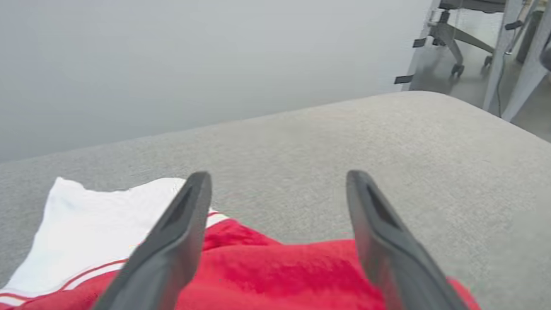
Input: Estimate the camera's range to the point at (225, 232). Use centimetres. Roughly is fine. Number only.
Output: 26
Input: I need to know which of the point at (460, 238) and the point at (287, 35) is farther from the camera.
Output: point at (287, 35)
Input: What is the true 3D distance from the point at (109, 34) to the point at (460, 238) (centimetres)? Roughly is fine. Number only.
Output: 54
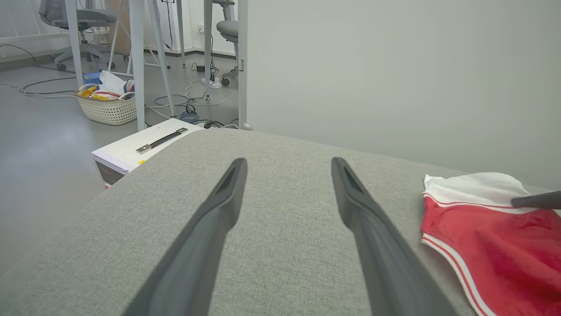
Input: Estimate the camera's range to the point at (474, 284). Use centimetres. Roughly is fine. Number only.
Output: 20
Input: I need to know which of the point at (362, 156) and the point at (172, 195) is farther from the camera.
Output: point at (362, 156)
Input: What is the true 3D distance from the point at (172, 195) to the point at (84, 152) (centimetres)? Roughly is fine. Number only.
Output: 100
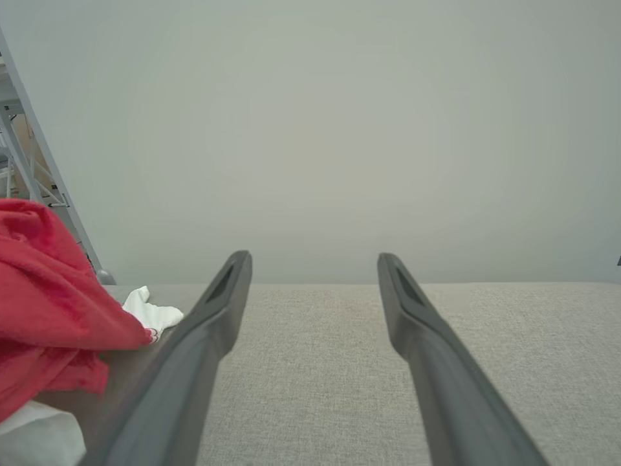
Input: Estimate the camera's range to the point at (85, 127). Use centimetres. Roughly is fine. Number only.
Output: 64
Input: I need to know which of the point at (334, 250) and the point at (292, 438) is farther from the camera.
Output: point at (334, 250)
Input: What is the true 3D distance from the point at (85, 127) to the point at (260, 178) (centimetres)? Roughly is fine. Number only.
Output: 39
